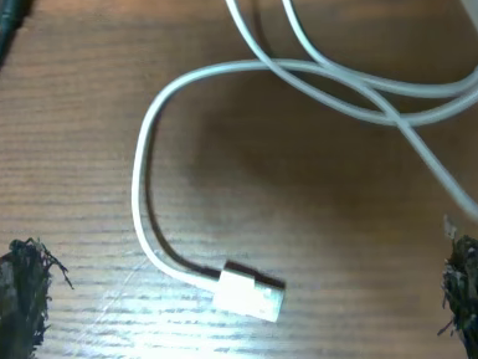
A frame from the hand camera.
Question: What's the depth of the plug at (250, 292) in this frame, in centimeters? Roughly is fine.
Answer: 16cm

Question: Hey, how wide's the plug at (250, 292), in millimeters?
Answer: 17mm

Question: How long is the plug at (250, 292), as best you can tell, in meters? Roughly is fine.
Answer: 0.03m

